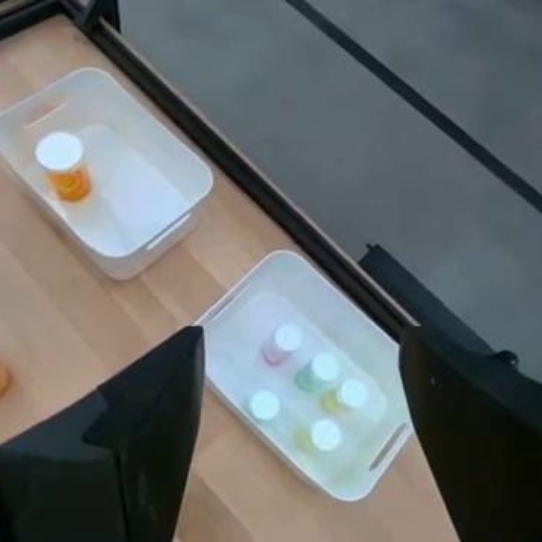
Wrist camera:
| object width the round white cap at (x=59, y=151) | 0.045 m |
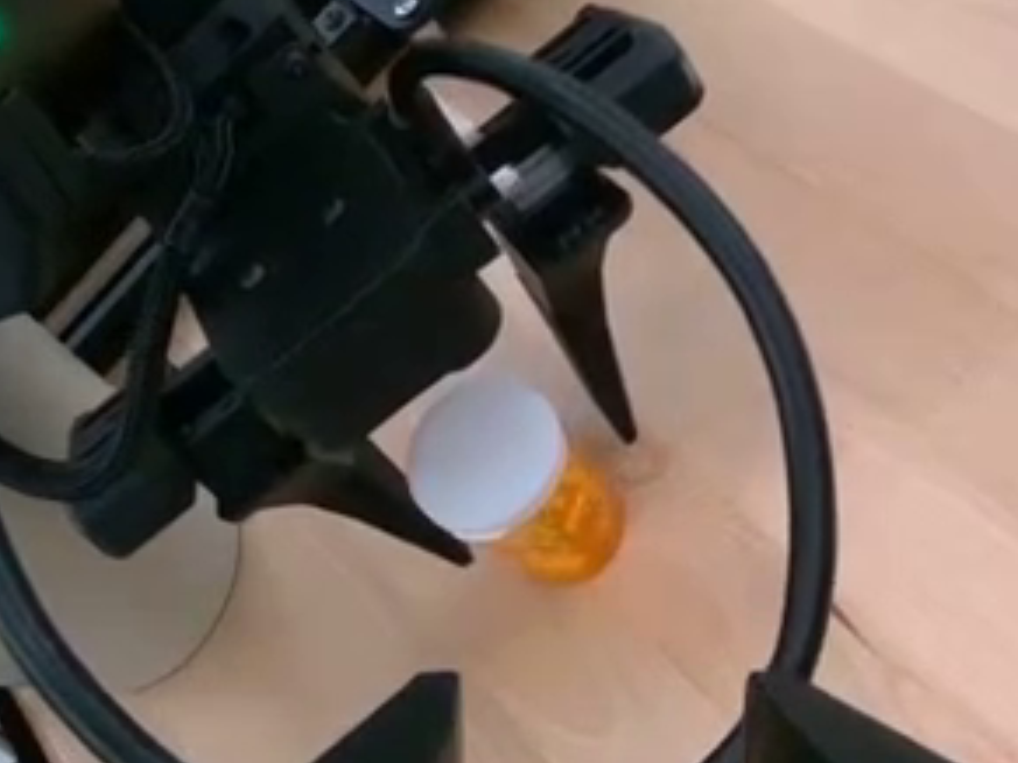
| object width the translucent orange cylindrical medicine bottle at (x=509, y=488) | 0.038 m |
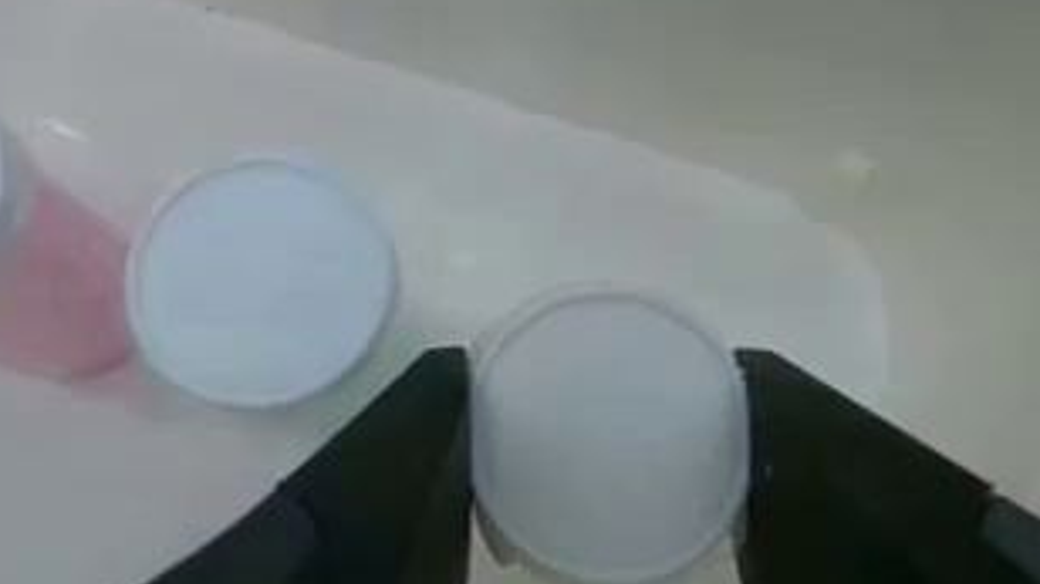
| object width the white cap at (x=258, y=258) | 0.027 m |
